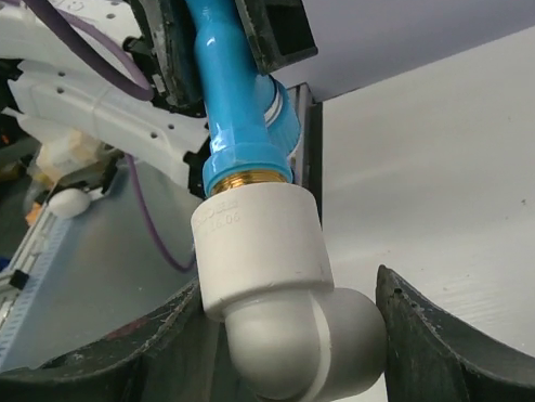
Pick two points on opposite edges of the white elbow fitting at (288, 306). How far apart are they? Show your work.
True size ≈ 6.4 cm
Edge pixels: (225, 191), (339, 397)
Apparent size = √((339 - 225)² + (397 - 191)²) = 235 px
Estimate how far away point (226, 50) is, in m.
0.141
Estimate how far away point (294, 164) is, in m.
0.602
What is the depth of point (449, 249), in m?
0.423
